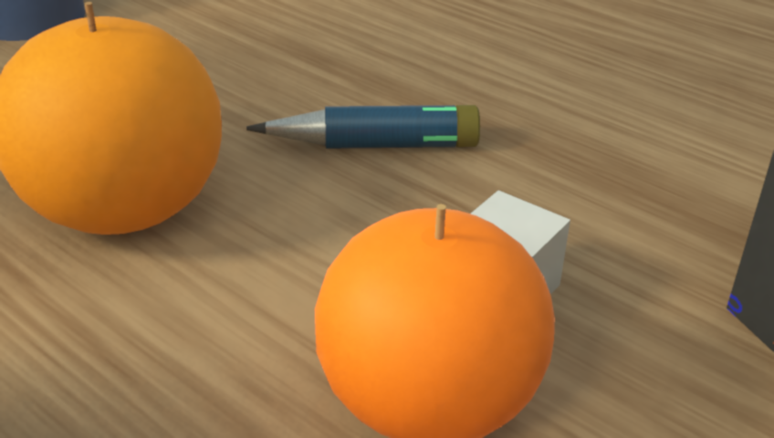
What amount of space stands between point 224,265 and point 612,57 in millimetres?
250

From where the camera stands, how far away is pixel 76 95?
31.8cm

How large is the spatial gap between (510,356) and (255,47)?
29.5 cm

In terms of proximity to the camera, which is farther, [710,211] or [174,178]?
[710,211]

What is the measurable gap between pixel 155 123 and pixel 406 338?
131mm

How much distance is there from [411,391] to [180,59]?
158 millimetres

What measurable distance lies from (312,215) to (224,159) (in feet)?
0.187

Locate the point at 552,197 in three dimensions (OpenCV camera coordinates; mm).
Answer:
(68, -9, 393)

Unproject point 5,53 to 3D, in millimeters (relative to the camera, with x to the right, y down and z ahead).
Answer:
(-194, -84, 489)

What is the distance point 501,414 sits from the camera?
0.261 metres

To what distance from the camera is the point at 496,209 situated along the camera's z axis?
335mm

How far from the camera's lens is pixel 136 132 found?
1.057ft

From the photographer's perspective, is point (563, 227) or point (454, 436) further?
point (563, 227)

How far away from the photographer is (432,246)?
0.849ft

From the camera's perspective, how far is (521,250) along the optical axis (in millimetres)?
271

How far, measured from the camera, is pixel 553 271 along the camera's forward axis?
1.103 ft

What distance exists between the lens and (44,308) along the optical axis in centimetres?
33.2

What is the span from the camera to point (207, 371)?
308mm

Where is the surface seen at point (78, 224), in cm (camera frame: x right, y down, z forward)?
(-11.0, 0.2, 34.2)

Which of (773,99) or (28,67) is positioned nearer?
(28,67)

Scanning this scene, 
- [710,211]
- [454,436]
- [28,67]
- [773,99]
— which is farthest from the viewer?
[773,99]

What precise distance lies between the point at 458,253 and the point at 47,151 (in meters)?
0.150

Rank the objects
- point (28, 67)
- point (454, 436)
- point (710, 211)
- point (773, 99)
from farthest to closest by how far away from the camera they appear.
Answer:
point (773, 99) → point (710, 211) → point (28, 67) → point (454, 436)
